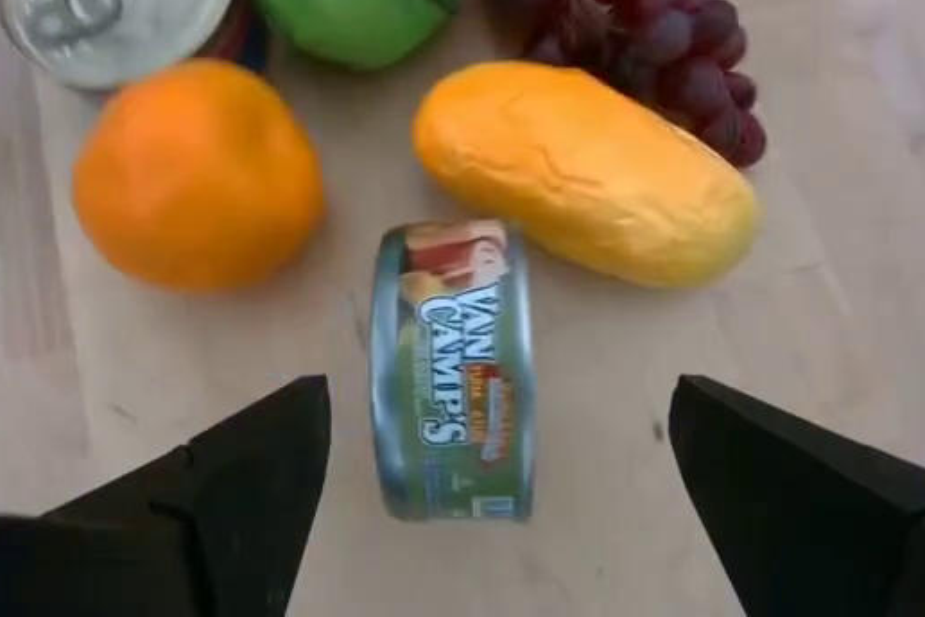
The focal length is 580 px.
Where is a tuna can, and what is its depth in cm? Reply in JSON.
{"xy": [447, 393], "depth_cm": 12.9}
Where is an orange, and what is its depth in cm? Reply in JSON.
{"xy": [194, 174], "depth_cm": 16.1}
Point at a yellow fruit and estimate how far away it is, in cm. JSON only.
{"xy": [585, 174], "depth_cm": 17.3}
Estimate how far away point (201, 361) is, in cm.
21.9
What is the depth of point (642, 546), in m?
0.195
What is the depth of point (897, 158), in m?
0.218
